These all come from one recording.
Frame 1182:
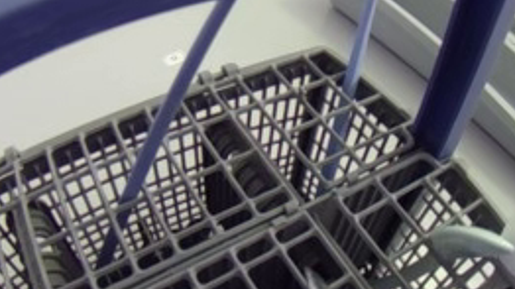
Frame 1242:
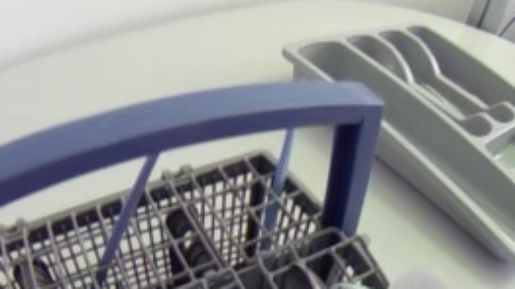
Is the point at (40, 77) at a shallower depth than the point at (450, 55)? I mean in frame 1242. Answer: Yes
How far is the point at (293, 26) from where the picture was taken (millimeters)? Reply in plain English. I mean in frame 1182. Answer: It's roughly 435 millimetres from the lens.
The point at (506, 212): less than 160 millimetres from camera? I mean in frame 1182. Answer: No
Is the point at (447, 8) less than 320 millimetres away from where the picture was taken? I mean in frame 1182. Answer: No
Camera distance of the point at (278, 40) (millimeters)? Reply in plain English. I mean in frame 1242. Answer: The camera is 669 millimetres from the point at (278, 40).
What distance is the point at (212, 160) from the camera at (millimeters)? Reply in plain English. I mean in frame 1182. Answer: I'd estimate 184 millimetres.
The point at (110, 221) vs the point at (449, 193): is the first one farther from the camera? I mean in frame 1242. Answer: No
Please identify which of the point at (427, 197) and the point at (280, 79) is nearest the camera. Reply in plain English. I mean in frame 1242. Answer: The point at (427, 197) is closer.
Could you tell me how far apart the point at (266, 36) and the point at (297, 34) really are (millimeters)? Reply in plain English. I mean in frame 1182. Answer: Around 32 millimetres.
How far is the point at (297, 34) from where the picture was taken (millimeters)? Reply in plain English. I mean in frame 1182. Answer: I'd estimate 427 millimetres.
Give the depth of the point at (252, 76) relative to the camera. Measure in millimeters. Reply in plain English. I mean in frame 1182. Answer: 191 millimetres.
